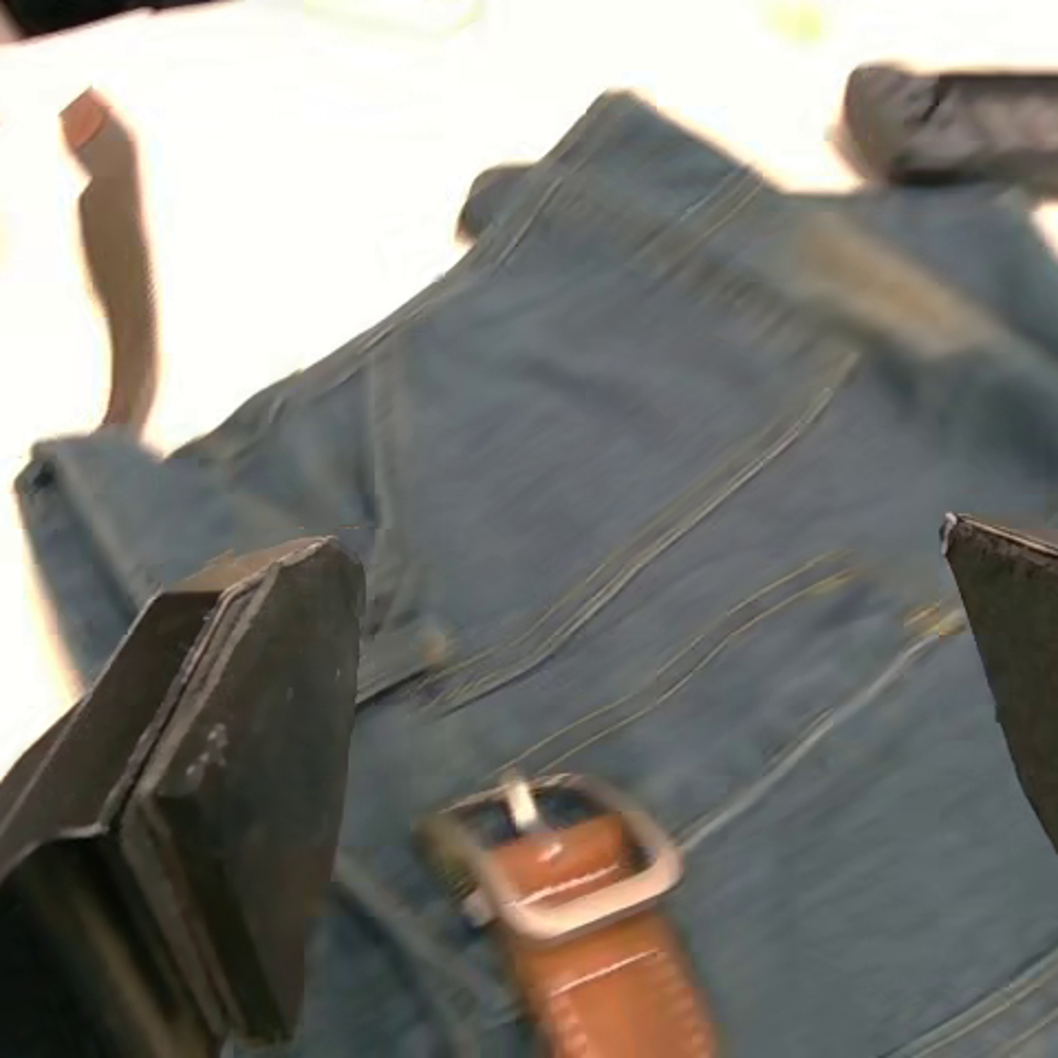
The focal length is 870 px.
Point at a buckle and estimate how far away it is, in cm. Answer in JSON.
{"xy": [446, 832], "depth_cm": 18.7}
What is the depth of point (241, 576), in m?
0.076
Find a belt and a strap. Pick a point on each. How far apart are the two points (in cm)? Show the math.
Belt: at (569, 893), depth ≈ 17.6 cm
Strap: at (609, 990), depth ≈ 16.3 cm
Offset in the image plane ≈ 1.5 cm
Depth offset = 17.6 - 16.3 = 1.3 cm
Total distance = sqrt(offset in the image plane^2 + depth offset^2) = sqrt(1.5^2 + 1.3^2) = 2.0 cm
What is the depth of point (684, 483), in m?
0.267
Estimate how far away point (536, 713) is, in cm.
21.6
